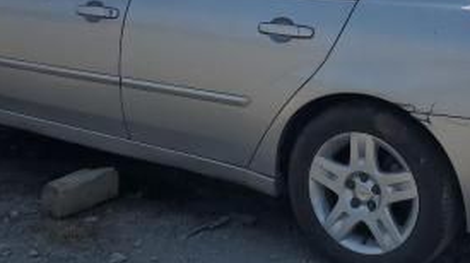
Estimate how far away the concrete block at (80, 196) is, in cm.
441.8
